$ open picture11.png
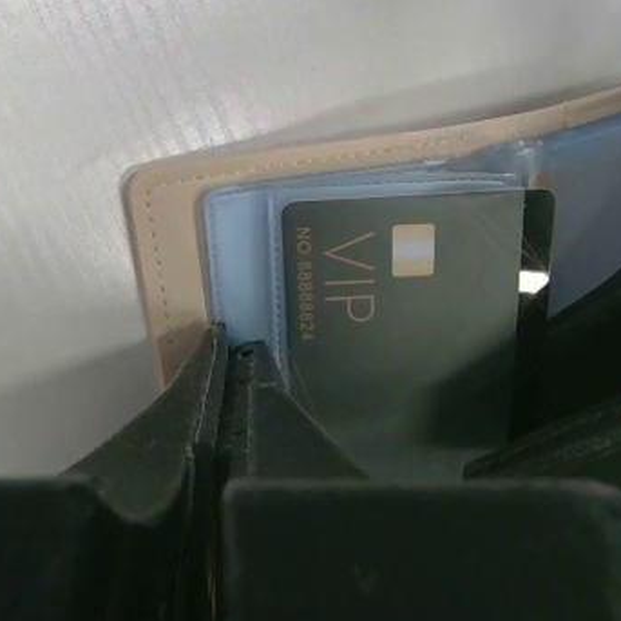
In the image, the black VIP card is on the right.
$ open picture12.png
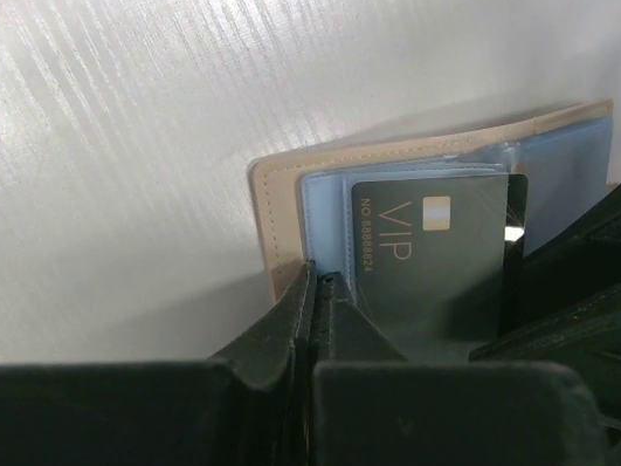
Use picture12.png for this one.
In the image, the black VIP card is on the right.
